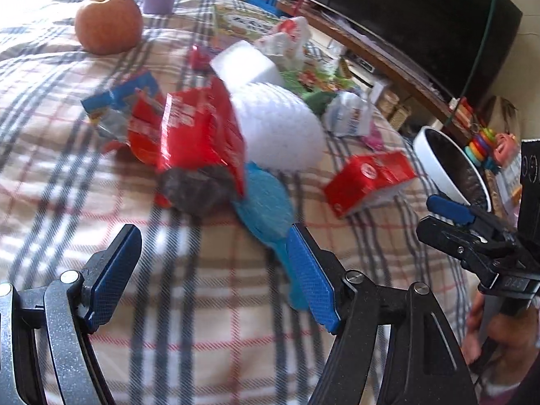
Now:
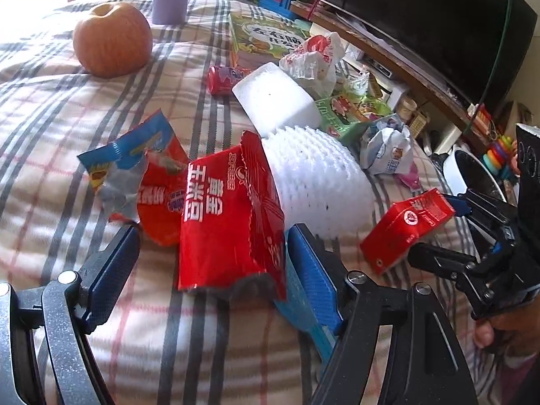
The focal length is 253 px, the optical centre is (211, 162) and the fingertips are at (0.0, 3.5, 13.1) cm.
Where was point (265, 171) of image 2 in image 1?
[229, 104]
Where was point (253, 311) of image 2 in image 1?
[222, 224]
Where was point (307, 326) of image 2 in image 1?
[271, 242]
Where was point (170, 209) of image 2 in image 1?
[153, 140]
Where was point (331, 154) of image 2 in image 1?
[287, 102]
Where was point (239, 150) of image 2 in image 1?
[209, 89]
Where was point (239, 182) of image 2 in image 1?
[207, 109]
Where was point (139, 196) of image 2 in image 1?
[129, 125]
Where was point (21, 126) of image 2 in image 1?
[28, 89]
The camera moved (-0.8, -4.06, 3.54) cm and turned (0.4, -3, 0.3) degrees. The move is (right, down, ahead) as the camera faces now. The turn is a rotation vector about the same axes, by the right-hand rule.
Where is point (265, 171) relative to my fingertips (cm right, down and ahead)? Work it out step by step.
Match in image 1: (229, 104)
Lens distortion: small
With the camera's turn undone = (229, 104) rotated by (-0.4, 3, -0.3) degrees = (242, 105)
Disparity in y = 105 - 171 = -66 px
Pixels from centre = 105 - 162 = -57 px
Depth = (focal length * move down - pixels from centre * move ahead) / disparity = (253 * (-4.06) - (-57) * 3.54) / (-66) = (-1027.18 - (-201.78)) / (-66) = -825.4 / (-66) = 12.5 cm
Right of the camera = (x - centre x) * depth / focal length = (265 - 211) * 12.5 / 253 = 2.7 cm
Down from the camera = (y - centre y) * depth / focal length = (171 - 162) * 12.5 / 253 = 0.4 cm
From the fingertips = (right, down, depth) - fingertips = (2.7, 0.4, 12.5) - (0.0, 3.5, 13.1) = (2.7, -3.1, -0.6) cm
Would closing now pinch that exact spot? no
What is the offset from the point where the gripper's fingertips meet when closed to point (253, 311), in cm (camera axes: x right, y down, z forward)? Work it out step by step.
Match in image 1: (222, 224)
Lens distortion: too large to triangulate
Depth by eye: about 12.1 cm
Right of the camera: about 2.3 cm
Down from the camera: about 8.2 cm
From the fingertips = (right, down, depth) - fingertips = (2.3, 8.2, 12.1) - (0.0, 3.5, 13.1) = (2.3, 4.7, -1.0) cm
Would closing now pinch that exact spot? no
